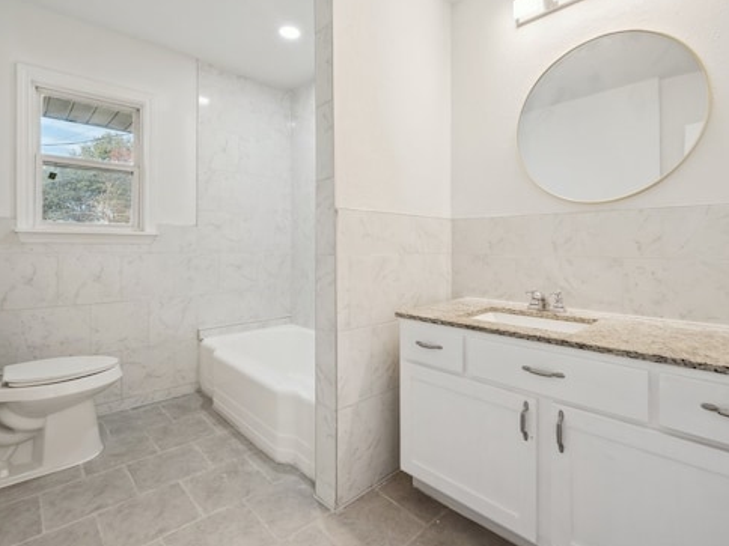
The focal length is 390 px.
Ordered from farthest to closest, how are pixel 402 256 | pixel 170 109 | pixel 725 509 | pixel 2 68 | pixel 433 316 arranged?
pixel 170 109 → pixel 2 68 → pixel 402 256 → pixel 433 316 → pixel 725 509

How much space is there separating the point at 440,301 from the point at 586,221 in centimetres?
81

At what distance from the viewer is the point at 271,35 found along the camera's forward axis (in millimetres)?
2631

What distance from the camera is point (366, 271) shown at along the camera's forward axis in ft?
5.71

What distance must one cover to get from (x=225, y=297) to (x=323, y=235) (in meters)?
1.77

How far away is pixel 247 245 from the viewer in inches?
128

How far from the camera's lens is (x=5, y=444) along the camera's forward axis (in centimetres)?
188

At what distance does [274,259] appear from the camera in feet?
11.2

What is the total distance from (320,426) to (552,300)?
120cm

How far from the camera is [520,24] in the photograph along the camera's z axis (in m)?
1.90

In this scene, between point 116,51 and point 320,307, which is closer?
point 320,307

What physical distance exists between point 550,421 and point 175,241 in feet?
8.77

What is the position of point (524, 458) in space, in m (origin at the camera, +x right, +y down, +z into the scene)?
(0.54, 0.63, 1.30)

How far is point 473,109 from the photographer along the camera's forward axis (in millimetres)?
2102

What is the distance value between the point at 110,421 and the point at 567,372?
2.69m

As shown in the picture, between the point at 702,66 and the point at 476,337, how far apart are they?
4.32 ft

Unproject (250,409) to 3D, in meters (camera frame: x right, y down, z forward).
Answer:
(-0.67, 0.80, 2.28)

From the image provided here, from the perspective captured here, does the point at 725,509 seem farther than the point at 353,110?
No

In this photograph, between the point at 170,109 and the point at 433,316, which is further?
the point at 170,109

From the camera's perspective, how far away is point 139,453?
6.99 feet

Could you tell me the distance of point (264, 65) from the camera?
301 centimetres

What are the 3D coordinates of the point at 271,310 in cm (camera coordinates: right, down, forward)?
(-81, 33, 340)

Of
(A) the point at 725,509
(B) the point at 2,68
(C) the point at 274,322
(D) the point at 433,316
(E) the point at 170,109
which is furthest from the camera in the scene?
(C) the point at 274,322
